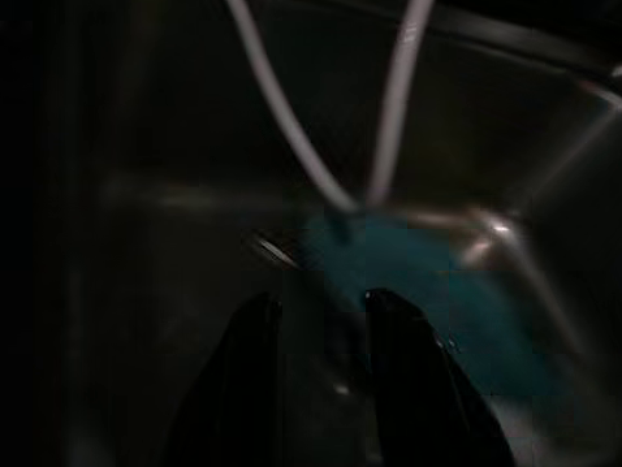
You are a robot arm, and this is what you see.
(1) What's the distance to the spot at (519, 132) from the camera position?
Solution: 47.9 cm
(2) Looking at this photo, is the spot at (473, 268) or the spot at (247, 277) farther from where the picture was taken?
Solution: the spot at (473, 268)
(3) distance camera the spot at (565, 258)
Solution: 51.8 cm
(4) Which of the spot at (336, 14) and the spot at (603, 383) is at the front, depth-wise?
Solution: the spot at (336, 14)
(5) Say how far the spot at (603, 383) is from the spot at (247, 277).
Solution: 33.4 cm
(6) How far off is the spot at (384, 9) from the spot at (473, 268)?
Solution: 25.6 cm
(7) What depth would a depth sensor at the camera report for the spot at (384, 9)?
Solution: 36.4 cm
